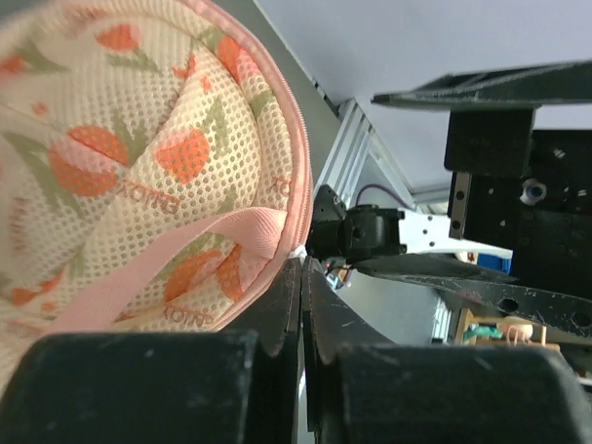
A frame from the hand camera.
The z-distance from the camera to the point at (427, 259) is 22.5 cm.
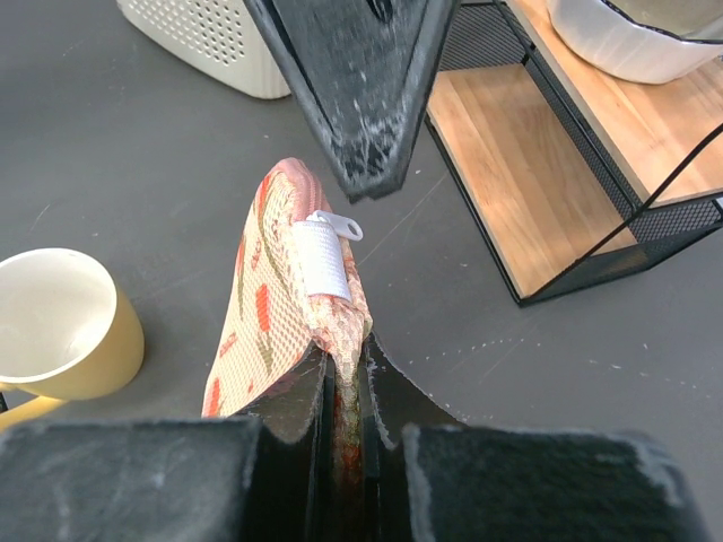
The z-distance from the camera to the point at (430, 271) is 41.5 cm.
